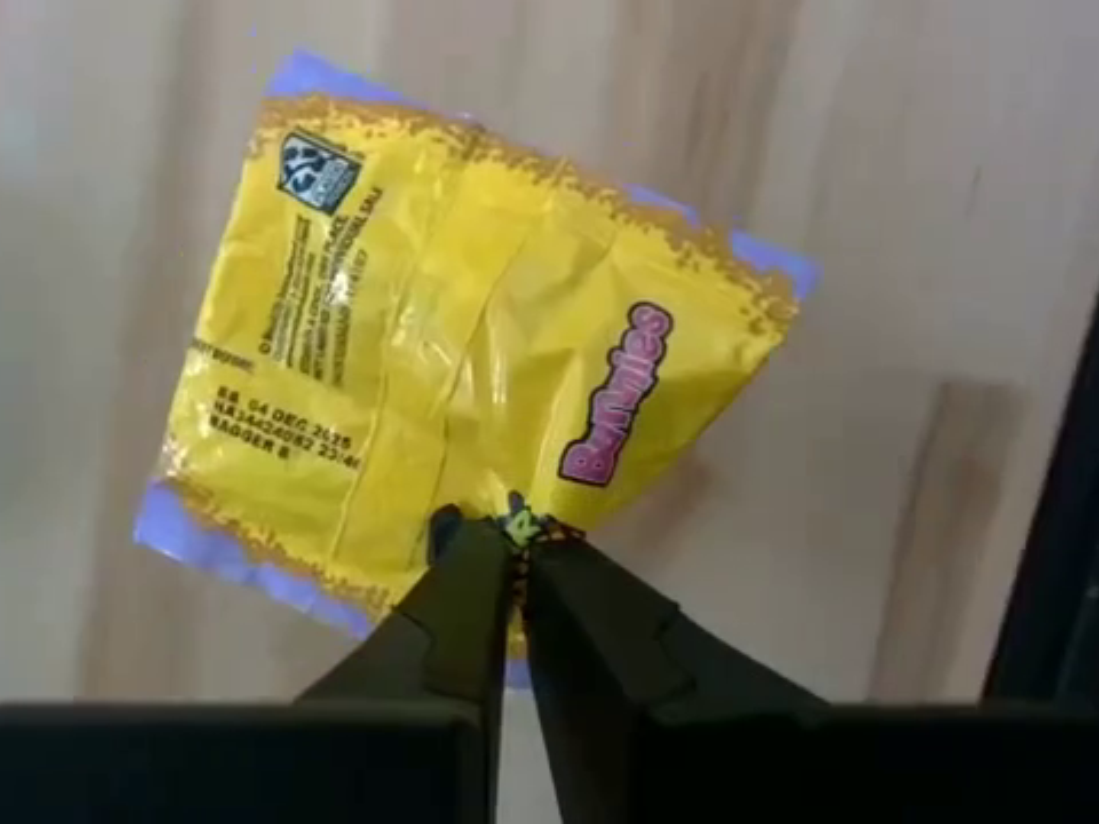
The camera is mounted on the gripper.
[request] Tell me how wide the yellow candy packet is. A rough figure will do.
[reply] Around 7 cm.
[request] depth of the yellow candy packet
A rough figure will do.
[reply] Around 10 cm.
